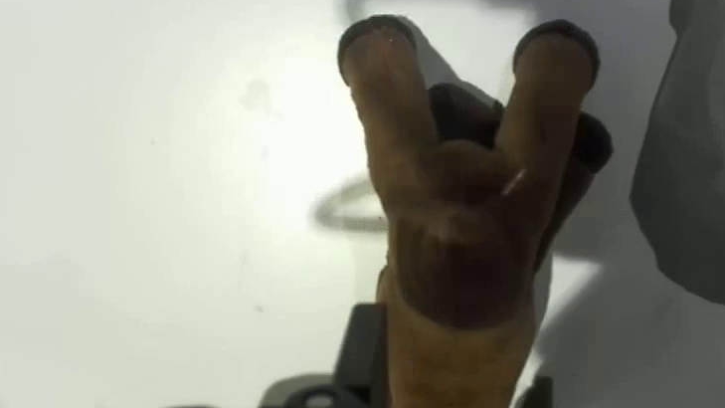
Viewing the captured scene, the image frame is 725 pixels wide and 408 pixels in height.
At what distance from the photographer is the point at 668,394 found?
30.0cm

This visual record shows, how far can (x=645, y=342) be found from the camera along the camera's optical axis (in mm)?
298

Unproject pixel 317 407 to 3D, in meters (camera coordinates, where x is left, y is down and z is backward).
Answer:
(0.007, 0.032, -0.113)

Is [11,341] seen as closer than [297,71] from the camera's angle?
No

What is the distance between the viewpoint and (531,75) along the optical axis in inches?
9.47

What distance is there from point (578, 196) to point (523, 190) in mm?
71

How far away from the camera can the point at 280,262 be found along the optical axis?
315 mm

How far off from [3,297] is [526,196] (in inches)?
9.50

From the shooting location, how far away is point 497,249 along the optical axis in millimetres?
206

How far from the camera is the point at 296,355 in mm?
321

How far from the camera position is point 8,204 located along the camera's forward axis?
0.328 m

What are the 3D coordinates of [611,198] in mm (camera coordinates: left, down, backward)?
(-103, -2, -291)

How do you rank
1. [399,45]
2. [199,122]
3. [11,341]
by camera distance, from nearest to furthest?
[399,45] → [199,122] → [11,341]

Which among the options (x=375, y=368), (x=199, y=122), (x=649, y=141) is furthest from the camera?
(x=199, y=122)

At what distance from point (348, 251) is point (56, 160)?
12.7cm

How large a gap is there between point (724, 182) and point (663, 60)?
0.068m

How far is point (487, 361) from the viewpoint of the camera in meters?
0.235

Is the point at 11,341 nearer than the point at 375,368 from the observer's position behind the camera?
No

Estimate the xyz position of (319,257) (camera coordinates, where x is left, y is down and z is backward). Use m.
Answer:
(0.017, 0.023, -0.312)

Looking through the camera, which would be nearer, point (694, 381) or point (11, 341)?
point (694, 381)

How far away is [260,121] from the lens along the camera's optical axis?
0.306m

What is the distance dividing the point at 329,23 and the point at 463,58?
0.181 feet

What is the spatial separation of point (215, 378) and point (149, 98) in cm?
12.3
